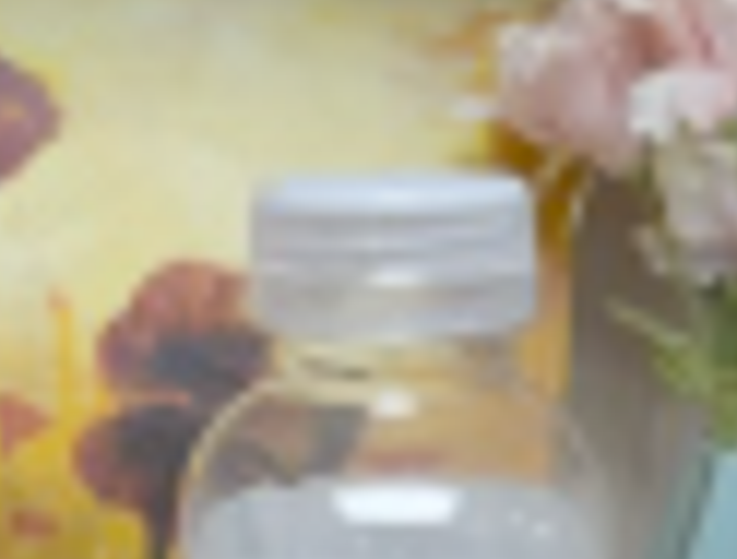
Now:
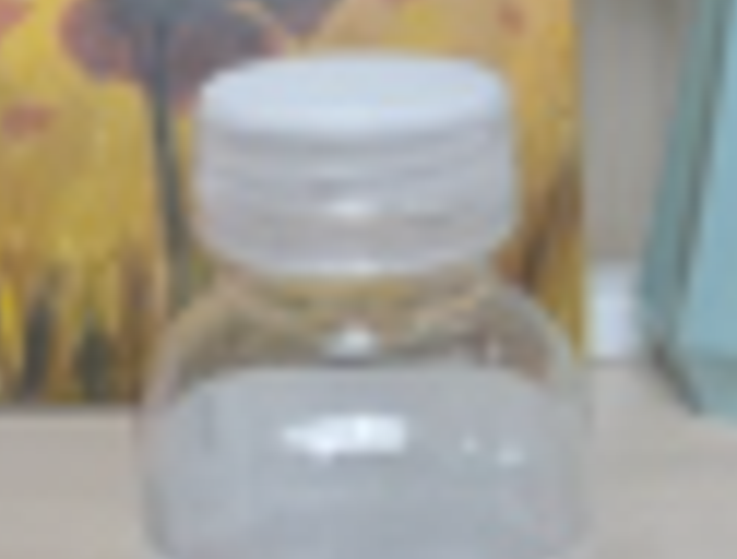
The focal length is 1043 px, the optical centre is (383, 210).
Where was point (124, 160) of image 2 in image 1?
out of view
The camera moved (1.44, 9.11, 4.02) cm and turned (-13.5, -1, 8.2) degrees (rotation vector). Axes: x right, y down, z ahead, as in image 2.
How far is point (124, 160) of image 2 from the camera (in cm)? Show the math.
In image 1: out of view, so can't triangulate
Depth ≈ 41.4 cm
